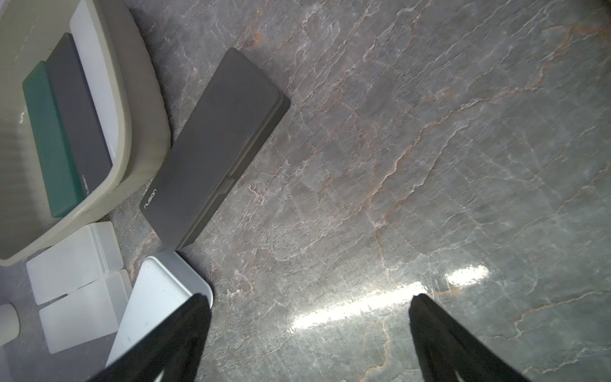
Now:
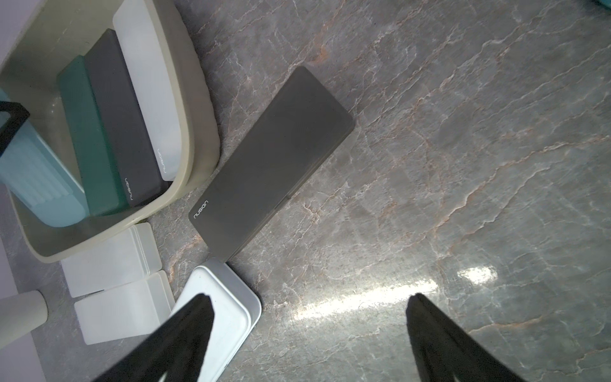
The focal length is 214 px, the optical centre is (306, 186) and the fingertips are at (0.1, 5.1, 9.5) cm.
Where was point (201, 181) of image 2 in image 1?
[153, 171]
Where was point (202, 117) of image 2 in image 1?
[145, 106]
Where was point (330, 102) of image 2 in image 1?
[259, 79]
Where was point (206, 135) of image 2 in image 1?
[150, 123]
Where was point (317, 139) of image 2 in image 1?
[249, 117]
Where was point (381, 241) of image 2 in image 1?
[322, 216]
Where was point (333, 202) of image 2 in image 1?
[276, 181]
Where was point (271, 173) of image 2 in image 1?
[211, 155]
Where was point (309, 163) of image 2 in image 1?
[244, 140]
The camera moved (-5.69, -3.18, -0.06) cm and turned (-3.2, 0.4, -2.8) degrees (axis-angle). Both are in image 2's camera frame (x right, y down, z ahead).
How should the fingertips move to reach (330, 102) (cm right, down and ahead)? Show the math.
In image 1: (259, 79)
Lens distortion: small
With the camera's turn undone = (259, 79) rotated by (3.2, -0.4, 2.8) degrees = (262, 61)
Shift in x = 262 - 330 = -68 px
Pixels from centre = 262 - 306 = -44 px
Depth = (focal length * move right - pixels from centre * move ahead) / shift = (214 * (-5.69) - (-44) * (-0.06)) / (-68) = (-1217.66 - 2.64) / (-68) = -1220.3 / (-68) = 17.9 cm
Right of the camera ~ 2.0 cm
Down from the camera ~ -6.6 cm
Offset = (right, down, depth) - fingertips = (2.0, -6.6, 17.9) - (0.1, 5.1, 9.5) = (1.9, -11.7, 8.4) cm
Between the fingers? no
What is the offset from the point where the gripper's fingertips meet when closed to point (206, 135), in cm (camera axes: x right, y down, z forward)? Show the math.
In image 1: (150, 123)
Lens distortion: small
With the camera's turn undone = (150, 123) rotated by (3.2, -0.4, 2.8) degrees = (148, 102)
Shift in x = 148 - 206 = -58 px
Pixels from centre = 148 - 306 = -158 px
Depth = (focal length * move right - pixels from centre * move ahead) / shift = (214 * (-5.69) - (-158) * (-0.06)) / (-58) = (-1217.66 - 9.48) / (-58) = -1227.14 / (-58) = 21.2 cm
Right of the camera ~ -9.9 cm
Down from the camera ~ -4.7 cm
Offset = (right, down, depth) - fingertips = (-9.9, -4.7, 21.2) - (0.1, 5.1, 9.5) = (-10.0, -9.8, 11.7) cm
Between the fingers? no
